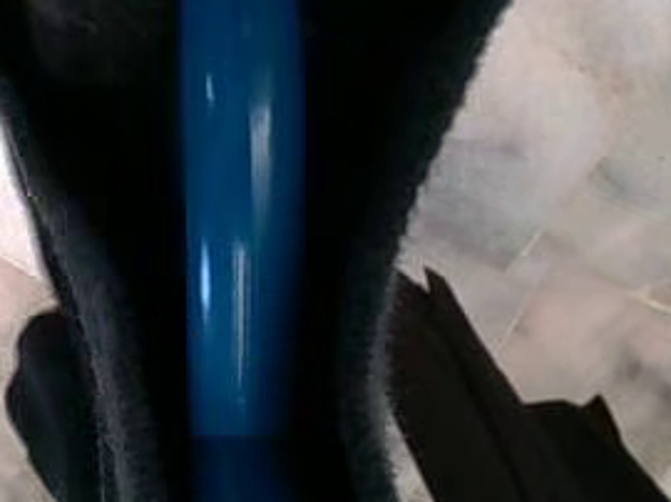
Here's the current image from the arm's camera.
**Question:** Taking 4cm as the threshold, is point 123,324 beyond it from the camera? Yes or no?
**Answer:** yes

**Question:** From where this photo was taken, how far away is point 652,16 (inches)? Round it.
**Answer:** 35in

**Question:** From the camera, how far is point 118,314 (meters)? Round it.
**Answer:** 0.08m

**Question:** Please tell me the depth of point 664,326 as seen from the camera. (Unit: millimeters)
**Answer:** 1131mm

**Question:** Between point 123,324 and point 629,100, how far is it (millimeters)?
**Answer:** 921mm

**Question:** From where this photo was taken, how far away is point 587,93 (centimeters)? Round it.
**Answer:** 93cm

